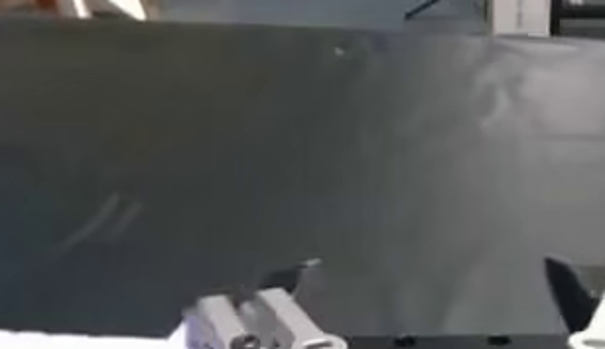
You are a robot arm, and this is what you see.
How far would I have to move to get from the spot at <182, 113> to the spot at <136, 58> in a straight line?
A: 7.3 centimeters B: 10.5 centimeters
B

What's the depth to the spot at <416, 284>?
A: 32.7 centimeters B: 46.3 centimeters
A

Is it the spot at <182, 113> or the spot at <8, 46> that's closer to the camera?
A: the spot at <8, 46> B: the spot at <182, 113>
B

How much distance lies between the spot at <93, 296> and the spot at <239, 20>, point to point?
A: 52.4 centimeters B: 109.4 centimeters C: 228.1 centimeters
C

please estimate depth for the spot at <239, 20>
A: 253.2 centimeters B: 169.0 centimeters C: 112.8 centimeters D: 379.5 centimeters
A

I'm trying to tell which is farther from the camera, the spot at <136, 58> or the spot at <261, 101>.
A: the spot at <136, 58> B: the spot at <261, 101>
A

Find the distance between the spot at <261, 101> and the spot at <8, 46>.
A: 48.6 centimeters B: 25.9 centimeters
B

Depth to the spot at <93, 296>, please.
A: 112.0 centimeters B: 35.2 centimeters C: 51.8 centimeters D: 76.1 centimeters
B

